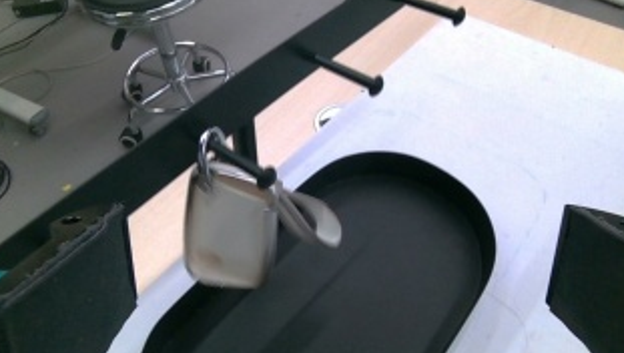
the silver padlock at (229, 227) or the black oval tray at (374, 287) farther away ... the black oval tray
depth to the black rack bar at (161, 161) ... 163 mm
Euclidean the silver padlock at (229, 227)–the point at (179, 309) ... 128 mm
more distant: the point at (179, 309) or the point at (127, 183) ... the point at (179, 309)
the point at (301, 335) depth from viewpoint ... 298 mm
